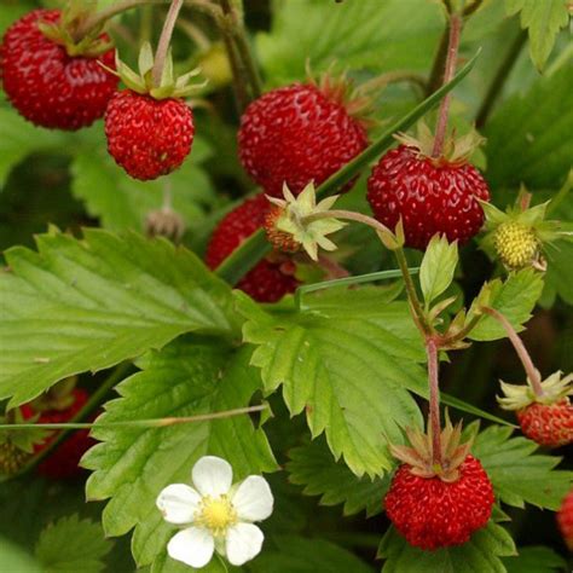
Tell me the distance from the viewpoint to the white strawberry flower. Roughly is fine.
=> 20cm
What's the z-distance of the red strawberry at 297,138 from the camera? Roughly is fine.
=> 22cm
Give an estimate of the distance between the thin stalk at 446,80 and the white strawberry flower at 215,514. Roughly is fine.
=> 6cm
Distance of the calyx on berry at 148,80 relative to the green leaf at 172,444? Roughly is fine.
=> 4cm
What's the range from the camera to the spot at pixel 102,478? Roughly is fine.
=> 21cm
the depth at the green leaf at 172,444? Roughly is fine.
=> 21cm
